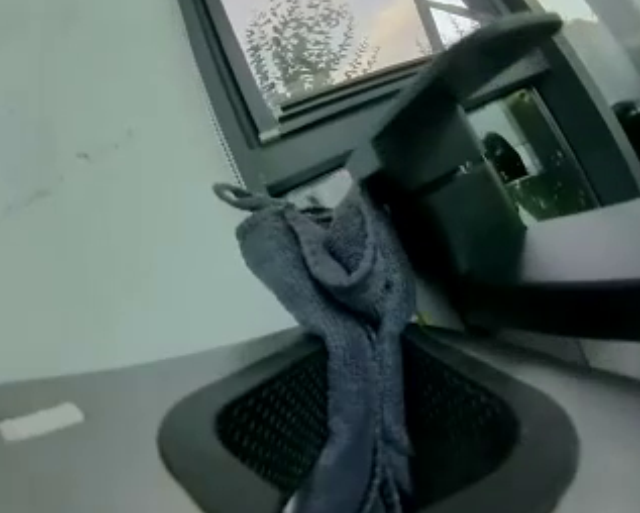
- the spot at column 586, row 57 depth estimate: 69.9 centimeters.
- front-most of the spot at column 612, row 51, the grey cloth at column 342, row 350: The grey cloth at column 342, row 350.
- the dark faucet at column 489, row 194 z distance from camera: 9.3 centimeters.
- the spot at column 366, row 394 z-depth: 10.2 centimeters.
